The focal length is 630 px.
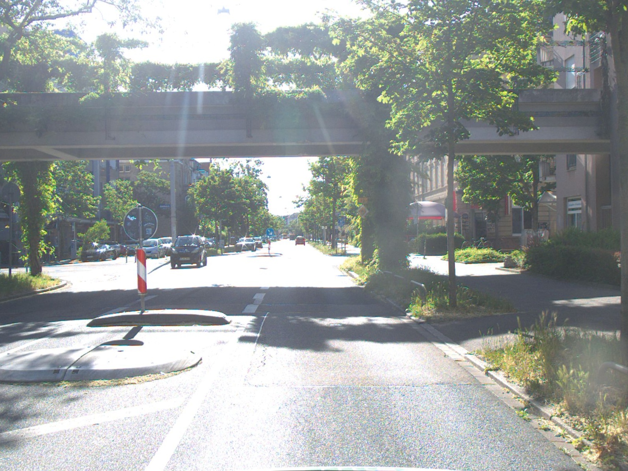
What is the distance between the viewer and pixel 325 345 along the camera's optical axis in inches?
352

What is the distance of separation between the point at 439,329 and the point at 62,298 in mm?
11667

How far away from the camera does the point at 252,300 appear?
1522 centimetres

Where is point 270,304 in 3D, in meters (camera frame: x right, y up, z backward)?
(-0.99, -1.50, -14.51)

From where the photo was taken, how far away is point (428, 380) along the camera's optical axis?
6746 mm

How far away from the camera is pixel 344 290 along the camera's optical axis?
18.2m

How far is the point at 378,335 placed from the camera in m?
9.88

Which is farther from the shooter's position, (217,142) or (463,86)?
(217,142)

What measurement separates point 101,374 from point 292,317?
5.79m

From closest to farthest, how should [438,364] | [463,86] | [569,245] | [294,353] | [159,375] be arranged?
[159,375]
[438,364]
[294,353]
[463,86]
[569,245]

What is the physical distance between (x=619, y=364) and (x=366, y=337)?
4714 millimetres

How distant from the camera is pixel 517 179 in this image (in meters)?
36.7

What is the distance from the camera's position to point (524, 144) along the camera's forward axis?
26.3 meters

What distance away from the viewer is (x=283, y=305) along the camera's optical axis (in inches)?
552

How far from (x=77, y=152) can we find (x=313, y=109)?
1024 centimetres

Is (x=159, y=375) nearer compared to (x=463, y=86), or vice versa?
(x=159, y=375)

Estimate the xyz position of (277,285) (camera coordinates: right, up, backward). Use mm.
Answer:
(-1158, -1516, -20188)

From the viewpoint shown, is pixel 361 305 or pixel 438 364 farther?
pixel 361 305

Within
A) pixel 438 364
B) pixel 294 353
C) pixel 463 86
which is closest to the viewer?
pixel 438 364

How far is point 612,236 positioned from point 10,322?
1672cm

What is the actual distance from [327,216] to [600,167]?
131ft

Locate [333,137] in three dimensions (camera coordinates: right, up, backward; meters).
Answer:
(0.67, 3.30, -22.51)

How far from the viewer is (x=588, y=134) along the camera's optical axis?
894 inches
